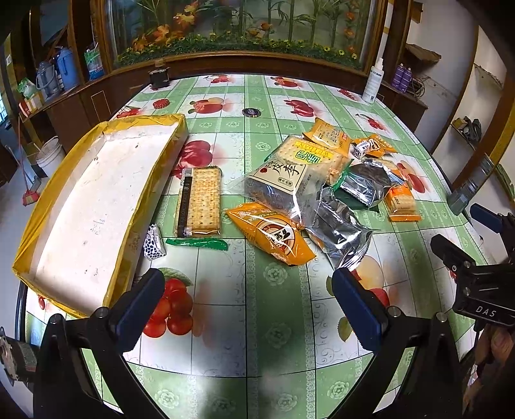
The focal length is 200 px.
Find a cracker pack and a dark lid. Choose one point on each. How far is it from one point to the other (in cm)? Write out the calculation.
Cracker pack: pixel (199, 202), depth ≈ 20.2 cm
Dark lid: pixel (252, 112), depth ≈ 35.5 cm
Gap in the image plane ≈ 19.4 cm
Depth gap = 35.5 - 20.2 = 15.3 cm
Straight-line distance = sqrt(gap in the image plane^2 + depth gap^2) = sqrt(19.4^2 + 15.3^2) = 24.7 cm
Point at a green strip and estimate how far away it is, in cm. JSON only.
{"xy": [196, 242], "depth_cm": 18.2}
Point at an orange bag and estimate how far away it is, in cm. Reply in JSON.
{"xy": [274, 234], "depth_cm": 18.6}
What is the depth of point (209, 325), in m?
0.149
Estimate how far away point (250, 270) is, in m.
0.181
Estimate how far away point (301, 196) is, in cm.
18.8
